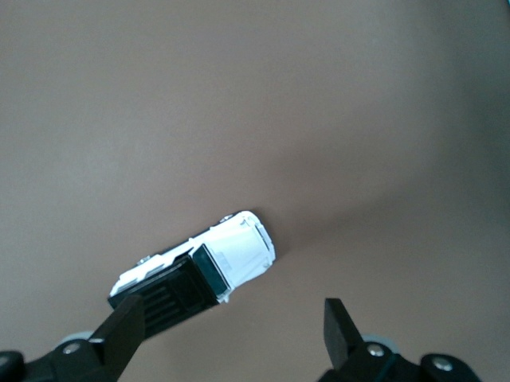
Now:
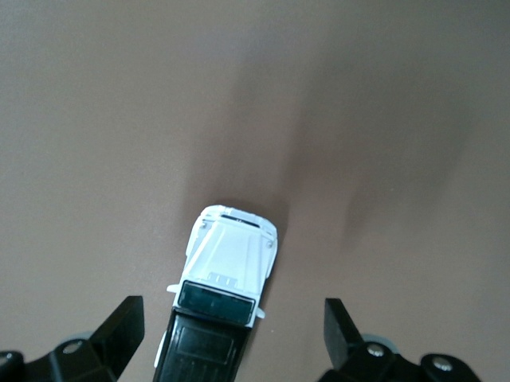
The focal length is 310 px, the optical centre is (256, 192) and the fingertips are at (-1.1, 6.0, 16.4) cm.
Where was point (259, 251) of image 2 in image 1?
[257, 264]
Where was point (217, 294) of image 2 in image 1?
[214, 268]
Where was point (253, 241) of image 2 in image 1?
[260, 256]
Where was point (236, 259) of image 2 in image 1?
[241, 257]
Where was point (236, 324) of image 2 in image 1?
[212, 294]
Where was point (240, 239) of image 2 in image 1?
[254, 249]
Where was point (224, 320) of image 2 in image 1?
[208, 285]
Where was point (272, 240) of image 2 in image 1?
[268, 263]
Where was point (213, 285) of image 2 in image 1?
[216, 260]
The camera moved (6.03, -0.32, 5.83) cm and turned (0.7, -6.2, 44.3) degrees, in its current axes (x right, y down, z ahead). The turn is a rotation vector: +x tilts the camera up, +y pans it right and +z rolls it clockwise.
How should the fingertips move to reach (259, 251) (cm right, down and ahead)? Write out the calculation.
In image 1: (257, 264)
Lens distortion: small
Corrected for the turn = (257, 264) rotated by (-0.7, 6.2, -44.3) degrees = (340, 235)
Parallax in x = 340 - 259 = 81 px
Pixels from centre = 340 - 256 = 84 px
Depth = (focal length × move right - pixels from centre × move ahead) / parallax = (310 × 6.03 - 84 × 5.83) / 81 = (1869.3 - 489.72) / 81 = 1379.58 / 81 = 17.0 cm
Right of the camera = (x - centre x) × depth / focal length = (259 - 256) × 17.0 / 310 = 0.2 cm
Down from the camera = (y - centre y) × depth / focal length = (251 - 192) × 17.0 / 310 = 3.2 cm
From the fingertips = (right, down, depth) - fingertips = (0.2, 3.2, 17.0) - (-1.1, 6.0, 16.4) = (1.3, -2.8, 0.6) cm
Would closing now pinch that exact spot? no
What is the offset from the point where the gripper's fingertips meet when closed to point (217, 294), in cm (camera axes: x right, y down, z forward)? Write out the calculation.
In image 1: (214, 268)
Lens distortion: small
Corrected for the turn = (214, 268) rotated by (-0.7, 6.2, -44.3) degrees = (311, 267)
Parallax in x = 311 - 217 = 94 px
Pixels from centre = 311 - 256 = 55 px
Depth = (focal length × move right - pixels from centre × move ahead) / parallax = (310 × 6.03 - 55 × 5.83) / 94 = (1869.3 - 320.65) / 94 = 1548.65 / 94 = 16.5 cm
Right of the camera = (x - centre x) × depth / focal length = (217 - 256) × 16.5 / 310 = -2.1 cm
Down from the camera = (y - centre y) × depth / focal length = (294 - 192) × 16.5 / 310 = 5.4 cm
From the fingertips = (right, down, depth) - fingertips = (-2.1, 5.4, 16.5) - (-1.1, 6.0, 16.4) = (-1.0, -0.6, 0.1) cm
Would closing now pinch that exact spot? yes
